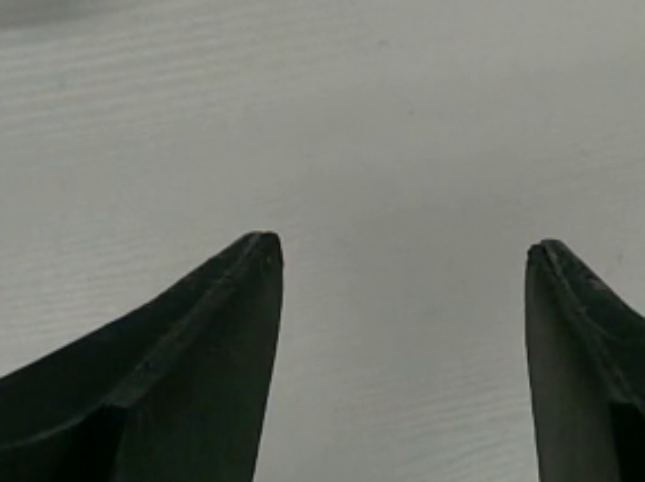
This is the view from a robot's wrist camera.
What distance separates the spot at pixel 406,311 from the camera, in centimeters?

32.6

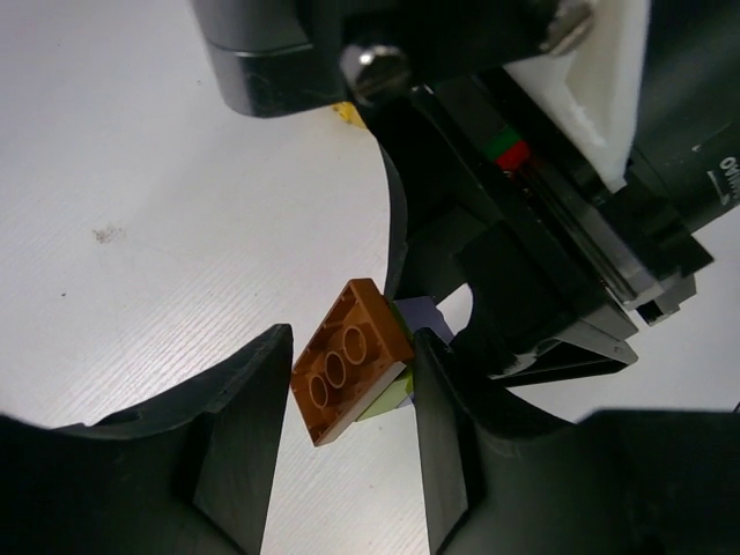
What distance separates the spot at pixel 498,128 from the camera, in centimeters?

8.3

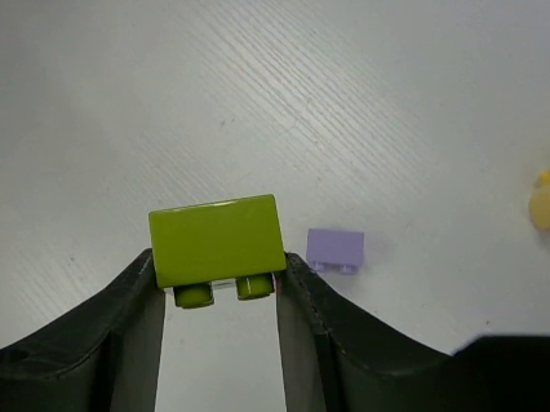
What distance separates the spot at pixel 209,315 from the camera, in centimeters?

32.3

